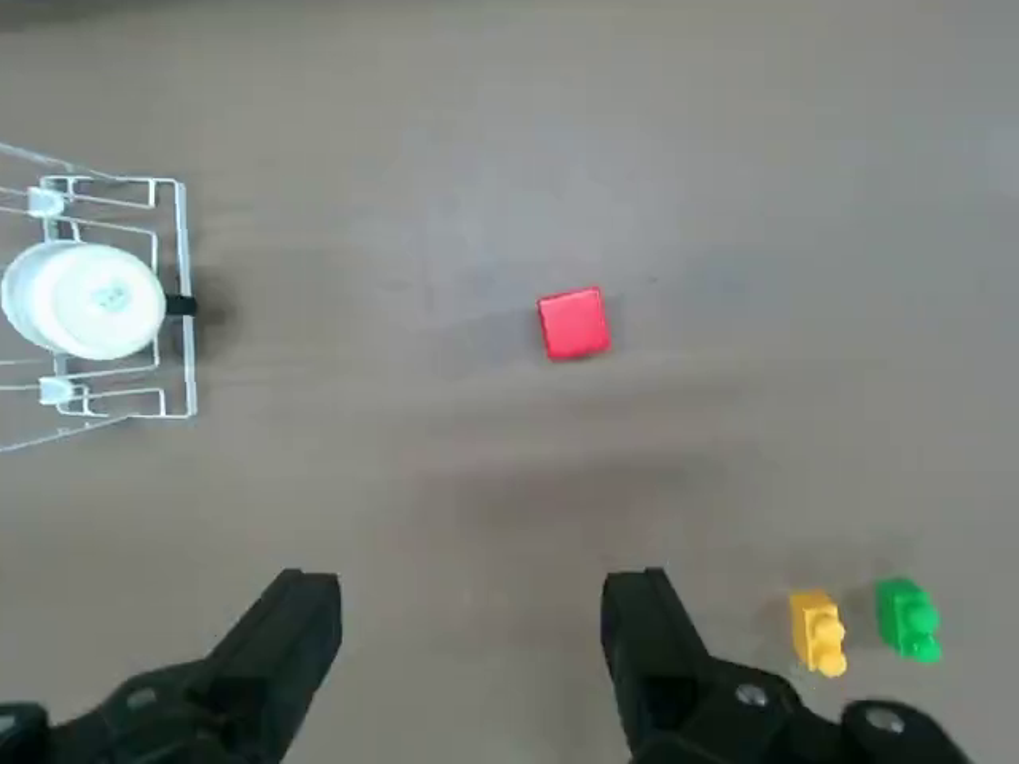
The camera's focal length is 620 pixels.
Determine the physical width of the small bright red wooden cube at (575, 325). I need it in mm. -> around 49 mm
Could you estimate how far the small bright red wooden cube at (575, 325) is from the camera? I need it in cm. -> around 48.5 cm
